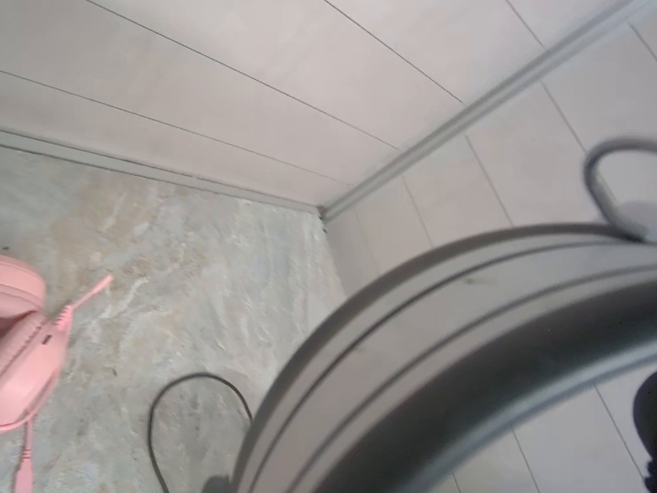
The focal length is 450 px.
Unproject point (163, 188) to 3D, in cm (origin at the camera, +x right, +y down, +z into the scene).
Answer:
(-25.7, -8.3, 65.3)

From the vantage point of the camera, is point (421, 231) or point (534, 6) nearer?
point (534, 6)

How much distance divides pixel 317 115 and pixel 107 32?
1.173 ft

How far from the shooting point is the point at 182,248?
2.071ft

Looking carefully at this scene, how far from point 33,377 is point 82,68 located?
1.127 ft

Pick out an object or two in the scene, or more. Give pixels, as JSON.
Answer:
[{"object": "white-and-black headset", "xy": [444, 357]}]

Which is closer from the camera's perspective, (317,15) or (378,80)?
(317,15)

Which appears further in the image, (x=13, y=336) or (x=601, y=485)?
(x=601, y=485)

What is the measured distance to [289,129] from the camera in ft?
2.427

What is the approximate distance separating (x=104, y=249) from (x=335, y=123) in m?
0.430

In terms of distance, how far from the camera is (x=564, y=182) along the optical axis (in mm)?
786

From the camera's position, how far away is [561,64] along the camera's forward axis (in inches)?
31.49

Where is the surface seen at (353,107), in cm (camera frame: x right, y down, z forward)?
(3.4, -21.1, 75.2)

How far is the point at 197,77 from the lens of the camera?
56.5 cm

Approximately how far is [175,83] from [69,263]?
10.11 inches

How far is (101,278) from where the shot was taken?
47.7 centimetres

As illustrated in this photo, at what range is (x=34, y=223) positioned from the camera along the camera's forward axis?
467 mm

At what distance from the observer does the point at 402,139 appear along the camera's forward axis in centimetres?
89.8
